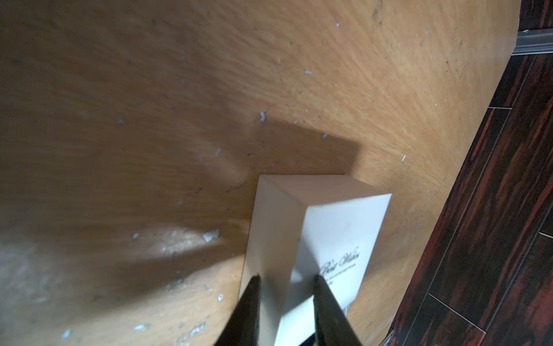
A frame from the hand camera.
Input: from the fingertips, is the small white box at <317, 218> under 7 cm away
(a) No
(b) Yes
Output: (b)
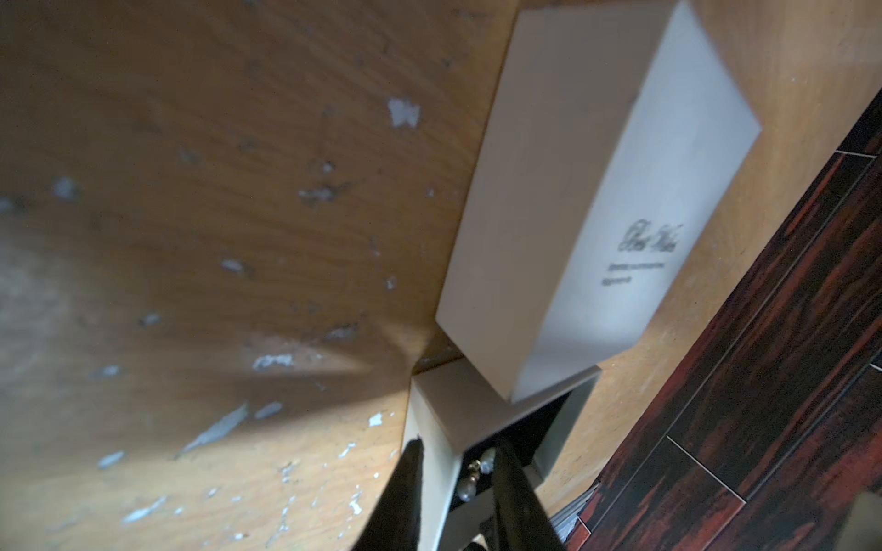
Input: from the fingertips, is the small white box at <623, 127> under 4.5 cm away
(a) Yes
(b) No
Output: (b)
